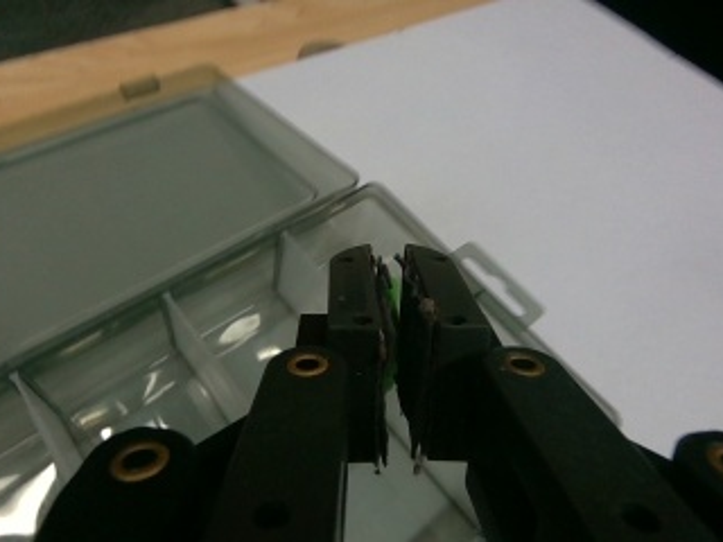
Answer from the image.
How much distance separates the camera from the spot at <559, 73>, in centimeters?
35.9 centimeters
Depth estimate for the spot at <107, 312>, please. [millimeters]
155 millimeters
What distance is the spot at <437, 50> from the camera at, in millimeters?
347 millimeters
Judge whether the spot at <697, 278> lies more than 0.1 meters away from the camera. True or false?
True
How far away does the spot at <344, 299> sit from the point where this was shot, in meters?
0.087 meters
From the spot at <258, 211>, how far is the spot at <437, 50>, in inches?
7.9 inches
